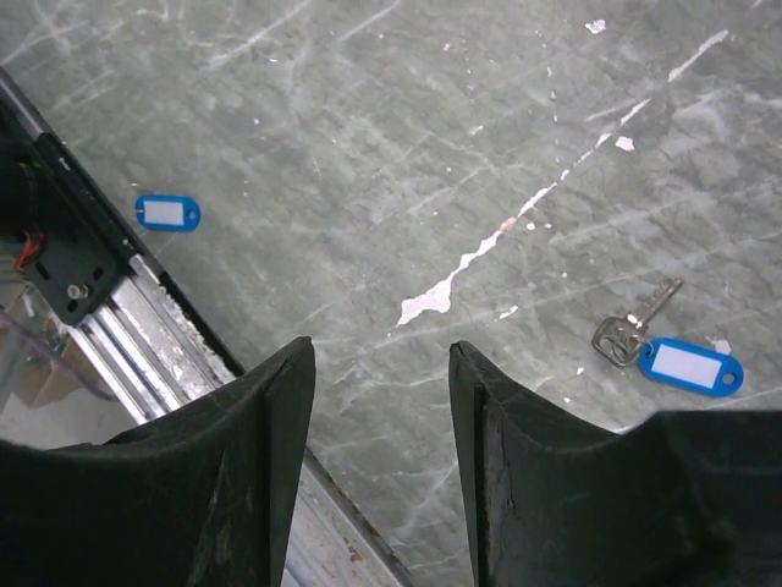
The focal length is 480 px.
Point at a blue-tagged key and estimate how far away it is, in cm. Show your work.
Pixel: (677, 363)
Edge pixels: (685, 388), (697, 346)
Size in pixels = sqrt((697 - 685)^2 + (388 - 346)^2) = 44 px
Actual size: about 2.2 cm
Distance = focal length * actual size / size in pixels = 480 * 2.2 / 44 = 24.0 cm
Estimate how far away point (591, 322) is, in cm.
25.2
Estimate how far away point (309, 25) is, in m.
0.276
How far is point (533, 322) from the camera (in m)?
0.260
